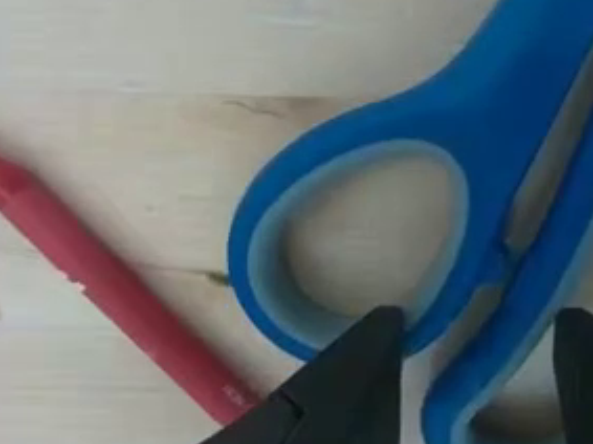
Depth to the surface at (45, 285), please. Answer in a sentence.
Answer: Along the camera's viewing axis, the surface at (45, 285) is 14 cm out.
distance from the surface at (260, 109) to the surface at (334, 411)? Answer in a sentence.
Answer: Taking depth into account, the surface at (260, 109) and the surface at (334, 411) are 6 cm apart.
From the camera, how far is the surface at (260, 109)? Answer in a sentence.
Answer: The range from the camera to the surface at (260, 109) is 11 cm.
